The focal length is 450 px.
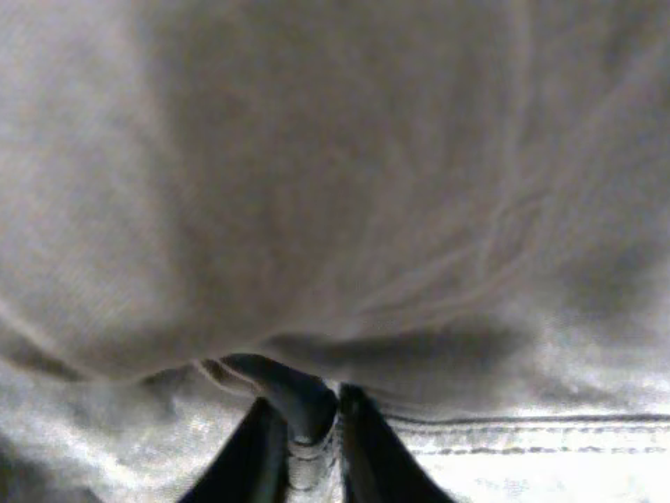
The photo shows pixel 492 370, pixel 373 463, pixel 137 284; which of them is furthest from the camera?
pixel 492 370

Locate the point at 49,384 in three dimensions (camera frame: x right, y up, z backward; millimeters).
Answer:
(-60, -28, -92)

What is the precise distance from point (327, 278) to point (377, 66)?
40 mm

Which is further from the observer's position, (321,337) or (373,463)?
(321,337)

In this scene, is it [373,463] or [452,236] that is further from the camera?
[452,236]

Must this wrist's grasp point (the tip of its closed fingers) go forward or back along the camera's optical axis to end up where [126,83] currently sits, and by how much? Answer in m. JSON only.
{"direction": "back", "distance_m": 0.023}

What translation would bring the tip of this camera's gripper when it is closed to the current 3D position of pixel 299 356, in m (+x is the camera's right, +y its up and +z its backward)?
(-0.002, 0.011, -0.001)

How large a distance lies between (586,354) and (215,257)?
8.5cm

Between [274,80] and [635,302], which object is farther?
[635,302]

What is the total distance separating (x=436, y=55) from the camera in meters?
0.075

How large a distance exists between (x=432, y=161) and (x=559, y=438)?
77mm

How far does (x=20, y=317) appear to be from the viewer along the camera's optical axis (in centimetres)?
8.3

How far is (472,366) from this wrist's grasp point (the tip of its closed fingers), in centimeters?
3.8

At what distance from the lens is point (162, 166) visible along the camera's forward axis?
0.078m

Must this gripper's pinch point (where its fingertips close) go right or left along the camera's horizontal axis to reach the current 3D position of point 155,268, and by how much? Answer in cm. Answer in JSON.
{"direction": "left", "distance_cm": 2.8}

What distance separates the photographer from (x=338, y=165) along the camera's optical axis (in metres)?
0.082

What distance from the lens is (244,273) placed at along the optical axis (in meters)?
0.086

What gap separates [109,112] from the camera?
74mm

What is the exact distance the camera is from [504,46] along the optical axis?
0.075 m

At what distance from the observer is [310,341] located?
96mm

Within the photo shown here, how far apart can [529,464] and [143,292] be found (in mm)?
100

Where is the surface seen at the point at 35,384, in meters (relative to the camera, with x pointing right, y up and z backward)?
(-0.063, -0.028, -0.091)

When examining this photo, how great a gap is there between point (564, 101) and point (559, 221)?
0.93 inches

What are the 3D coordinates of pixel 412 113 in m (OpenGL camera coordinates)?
(0.013, 0.024, -0.080)

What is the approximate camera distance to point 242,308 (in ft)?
0.291

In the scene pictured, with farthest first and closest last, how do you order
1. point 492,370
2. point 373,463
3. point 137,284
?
point 492,370
point 137,284
point 373,463

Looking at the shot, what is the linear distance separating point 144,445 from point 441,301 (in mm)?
73
